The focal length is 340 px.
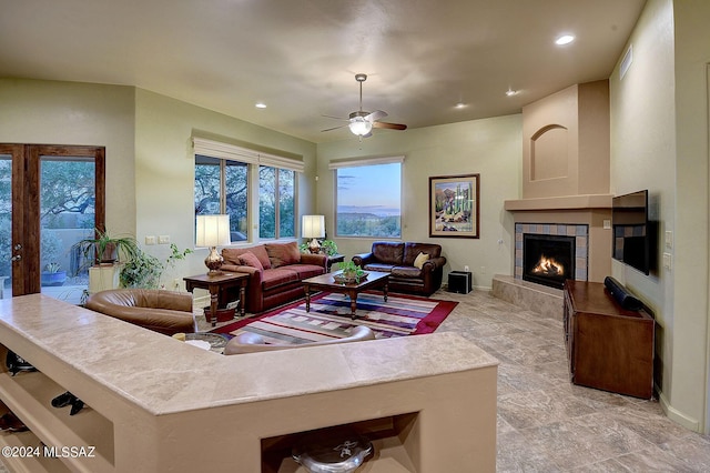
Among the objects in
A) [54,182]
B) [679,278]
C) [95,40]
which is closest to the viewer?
[679,278]

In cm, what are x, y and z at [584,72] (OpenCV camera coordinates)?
(286, -204, 425)

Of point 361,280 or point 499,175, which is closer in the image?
point 361,280

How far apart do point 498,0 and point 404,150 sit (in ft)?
14.0

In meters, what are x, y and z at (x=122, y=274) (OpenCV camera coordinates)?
(-2.96, 0.49, 4.34)

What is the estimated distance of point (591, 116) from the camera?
15.0 ft

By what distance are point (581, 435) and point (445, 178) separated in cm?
513

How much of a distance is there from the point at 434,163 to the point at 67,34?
5.60 metres

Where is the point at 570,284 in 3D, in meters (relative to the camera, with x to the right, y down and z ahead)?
(2.45, 0.55, 3.87)

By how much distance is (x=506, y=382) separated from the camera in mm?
2834

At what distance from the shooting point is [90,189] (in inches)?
182

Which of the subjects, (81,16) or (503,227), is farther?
(503,227)

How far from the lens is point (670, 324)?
237 centimetres

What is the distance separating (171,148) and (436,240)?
4.88m

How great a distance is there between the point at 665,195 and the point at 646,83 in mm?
1166

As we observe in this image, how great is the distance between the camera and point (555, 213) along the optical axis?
5.07m

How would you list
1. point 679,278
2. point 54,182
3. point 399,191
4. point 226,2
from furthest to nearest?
1. point 399,191
2. point 54,182
3. point 226,2
4. point 679,278

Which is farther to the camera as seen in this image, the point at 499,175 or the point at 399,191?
the point at 399,191

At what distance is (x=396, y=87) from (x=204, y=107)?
3.04m

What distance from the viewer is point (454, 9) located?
9.59ft

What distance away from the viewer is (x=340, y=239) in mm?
7910

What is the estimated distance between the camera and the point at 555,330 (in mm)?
4109

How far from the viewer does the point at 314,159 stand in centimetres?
807
